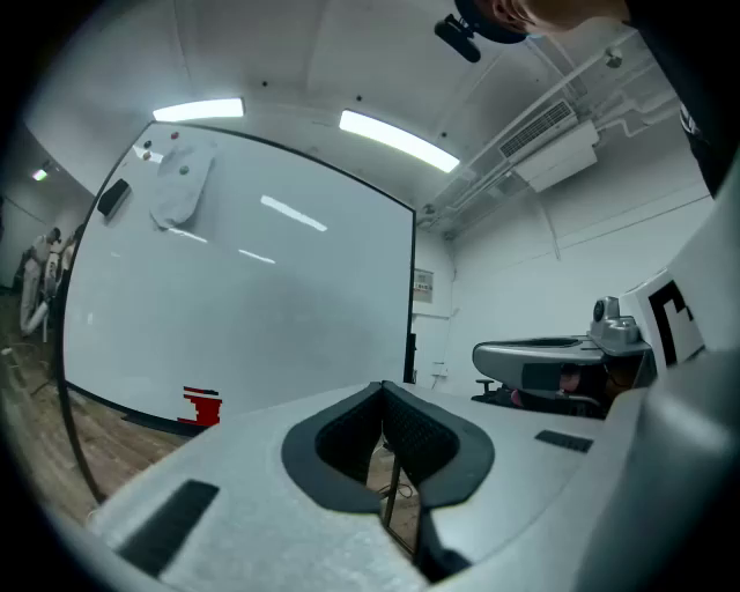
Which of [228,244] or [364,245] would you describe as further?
[364,245]

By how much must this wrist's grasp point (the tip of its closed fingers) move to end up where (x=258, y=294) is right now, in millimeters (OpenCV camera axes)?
(-310, -60, 296)

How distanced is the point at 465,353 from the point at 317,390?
2567mm

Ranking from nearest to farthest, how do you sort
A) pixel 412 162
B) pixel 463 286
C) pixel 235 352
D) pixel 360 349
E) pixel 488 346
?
pixel 488 346 < pixel 235 352 < pixel 360 349 < pixel 412 162 < pixel 463 286

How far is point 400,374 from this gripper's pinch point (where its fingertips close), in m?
0.589

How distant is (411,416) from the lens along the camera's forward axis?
7.5cm

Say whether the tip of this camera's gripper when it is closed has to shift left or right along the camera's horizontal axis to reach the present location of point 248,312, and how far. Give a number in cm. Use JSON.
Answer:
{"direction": "left", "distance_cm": 33.0}

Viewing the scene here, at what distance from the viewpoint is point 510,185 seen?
1.885 metres

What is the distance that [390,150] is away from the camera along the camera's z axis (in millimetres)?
1849

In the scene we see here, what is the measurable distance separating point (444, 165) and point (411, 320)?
1.756 metres

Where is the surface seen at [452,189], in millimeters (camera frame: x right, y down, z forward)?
(1098, -1522, 2124)

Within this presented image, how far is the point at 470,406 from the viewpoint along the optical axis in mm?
70

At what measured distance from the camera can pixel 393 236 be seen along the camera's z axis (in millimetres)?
678

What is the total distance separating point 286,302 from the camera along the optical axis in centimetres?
44.5

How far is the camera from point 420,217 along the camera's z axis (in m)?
2.591

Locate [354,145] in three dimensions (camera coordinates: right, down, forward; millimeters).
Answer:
(-257, -1921, 1798)

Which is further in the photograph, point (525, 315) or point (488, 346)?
point (525, 315)

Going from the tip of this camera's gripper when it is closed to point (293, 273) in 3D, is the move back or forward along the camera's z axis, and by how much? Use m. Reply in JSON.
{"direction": "forward", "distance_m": 0.351}

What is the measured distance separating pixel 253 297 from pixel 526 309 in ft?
8.341

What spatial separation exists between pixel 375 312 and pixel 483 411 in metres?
0.538

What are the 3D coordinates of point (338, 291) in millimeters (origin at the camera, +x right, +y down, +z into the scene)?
(-113, -15, 532)

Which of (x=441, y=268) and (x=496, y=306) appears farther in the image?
(x=441, y=268)

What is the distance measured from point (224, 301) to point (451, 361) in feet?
9.786

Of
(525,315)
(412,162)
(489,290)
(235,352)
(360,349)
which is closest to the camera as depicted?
(235,352)

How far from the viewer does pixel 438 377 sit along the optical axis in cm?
270.3

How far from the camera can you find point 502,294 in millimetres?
2060

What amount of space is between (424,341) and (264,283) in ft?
8.367
